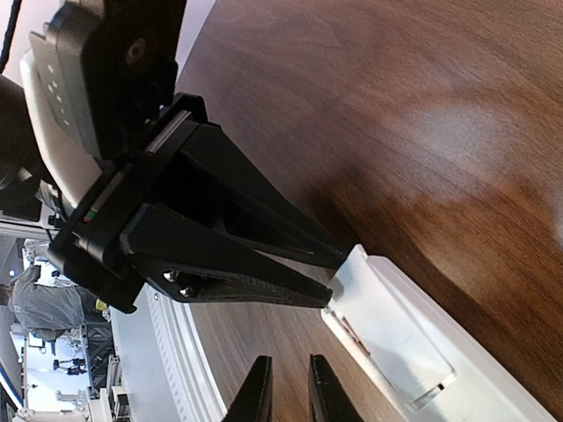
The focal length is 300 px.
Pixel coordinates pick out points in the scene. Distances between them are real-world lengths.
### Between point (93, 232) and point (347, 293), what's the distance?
Straight line: 3.9 in.

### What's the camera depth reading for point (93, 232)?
Point (93, 232) sits about 3.6 in away.

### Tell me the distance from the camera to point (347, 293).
Close to 4.5 in.

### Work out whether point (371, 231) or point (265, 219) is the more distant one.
Point (371, 231) is the more distant one.

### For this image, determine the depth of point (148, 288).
Point (148, 288) sits about 15.9 in away.

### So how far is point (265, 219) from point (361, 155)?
I'd say 2.5 in.

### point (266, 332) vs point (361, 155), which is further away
Point (266, 332) lies farther out.

